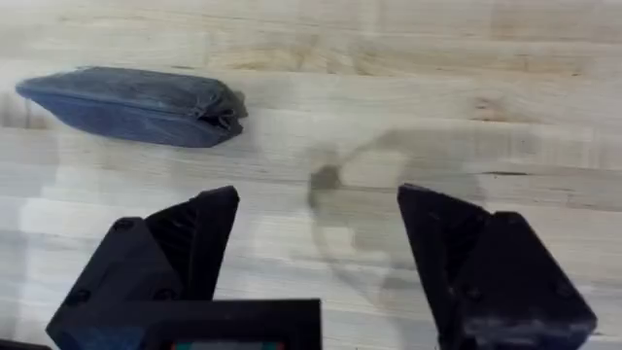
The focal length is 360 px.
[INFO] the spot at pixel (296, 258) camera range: 17 inches
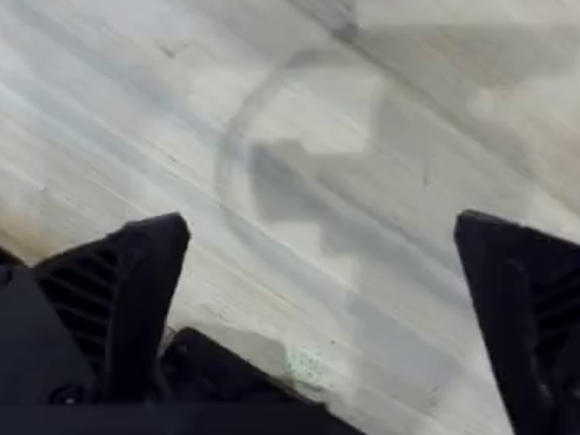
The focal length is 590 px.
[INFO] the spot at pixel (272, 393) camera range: 19 inches
